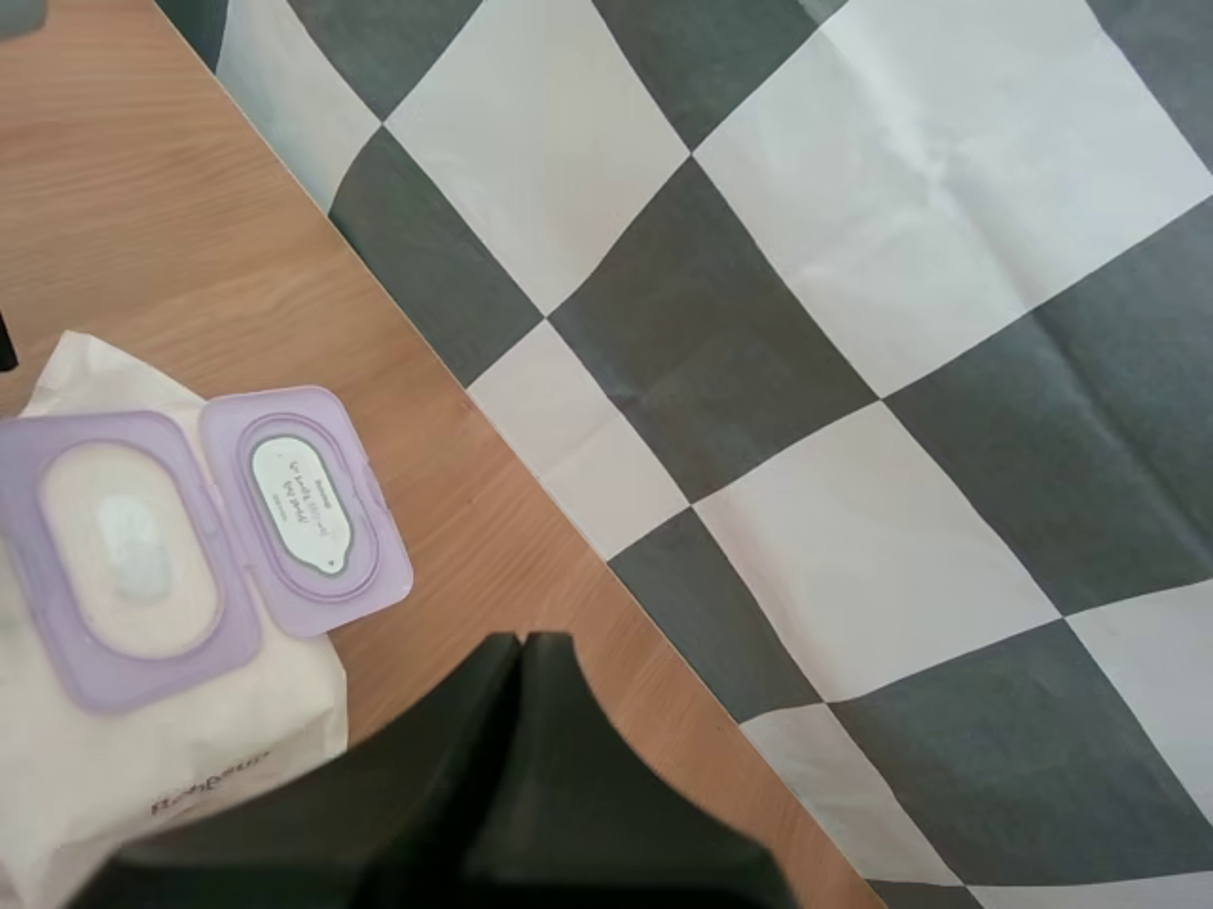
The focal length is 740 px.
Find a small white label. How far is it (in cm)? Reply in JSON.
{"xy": [296, 491], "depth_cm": 32.4}
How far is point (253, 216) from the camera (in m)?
0.459
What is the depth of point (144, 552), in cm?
26.4
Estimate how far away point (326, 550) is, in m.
0.323
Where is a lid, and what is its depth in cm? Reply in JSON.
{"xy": [323, 548], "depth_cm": 32.2}
